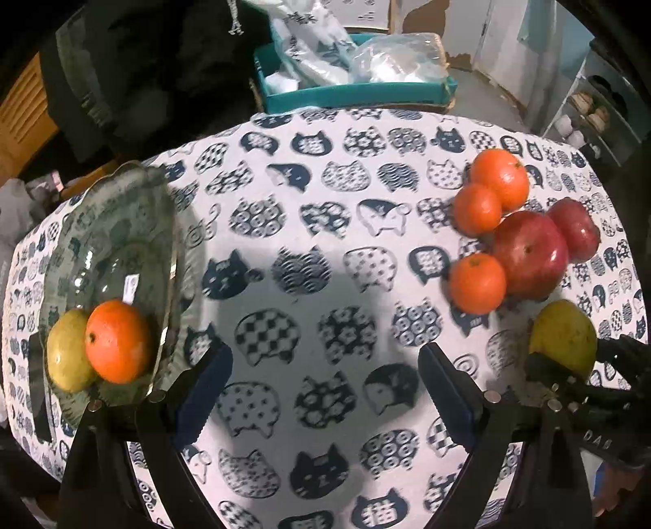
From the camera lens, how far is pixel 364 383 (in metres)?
0.149

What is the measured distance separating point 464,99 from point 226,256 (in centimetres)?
138.7

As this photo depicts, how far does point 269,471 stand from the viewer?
0.113m

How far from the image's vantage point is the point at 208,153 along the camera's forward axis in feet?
0.682

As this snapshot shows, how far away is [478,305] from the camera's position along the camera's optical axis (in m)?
0.147

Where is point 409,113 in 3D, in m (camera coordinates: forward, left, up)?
(0.224, -0.095, 0.179)

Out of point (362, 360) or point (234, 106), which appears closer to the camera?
point (362, 360)

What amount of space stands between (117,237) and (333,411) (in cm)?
27.4

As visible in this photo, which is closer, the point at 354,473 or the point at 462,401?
the point at 462,401

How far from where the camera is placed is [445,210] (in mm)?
204

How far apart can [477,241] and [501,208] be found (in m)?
0.039

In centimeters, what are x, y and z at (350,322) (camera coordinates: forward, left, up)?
(16.3, -1.8, -3.1)

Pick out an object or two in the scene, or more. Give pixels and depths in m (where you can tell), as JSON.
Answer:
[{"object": "glass bowl", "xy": [118, 228]}, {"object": "teal box", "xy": [353, 94], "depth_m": 0.311}, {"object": "green mango", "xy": [66, 350]}, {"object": "tablecloth", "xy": [326, 252], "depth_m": 0.177}, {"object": "dark garment", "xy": [134, 68]}]

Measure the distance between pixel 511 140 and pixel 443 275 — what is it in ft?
0.763

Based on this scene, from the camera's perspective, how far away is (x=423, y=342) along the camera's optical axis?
0.164 m

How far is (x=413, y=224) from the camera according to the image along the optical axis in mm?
197

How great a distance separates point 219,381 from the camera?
0.094 m

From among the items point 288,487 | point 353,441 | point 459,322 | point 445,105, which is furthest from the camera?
point 445,105
